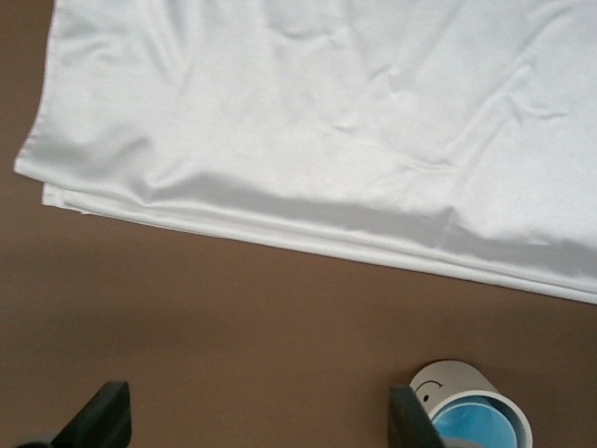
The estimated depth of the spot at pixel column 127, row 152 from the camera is 45 centimeters.
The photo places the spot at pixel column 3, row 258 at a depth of 47 centimeters.
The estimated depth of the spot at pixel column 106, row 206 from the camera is 45 centimeters.
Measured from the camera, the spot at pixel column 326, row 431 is 46 centimeters away.
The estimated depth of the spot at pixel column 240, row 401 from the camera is 46 centimeters.
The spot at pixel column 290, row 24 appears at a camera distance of 44 centimeters.
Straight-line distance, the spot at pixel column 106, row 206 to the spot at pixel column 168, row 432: 25 centimeters.
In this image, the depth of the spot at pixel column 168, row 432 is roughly 47 centimeters.
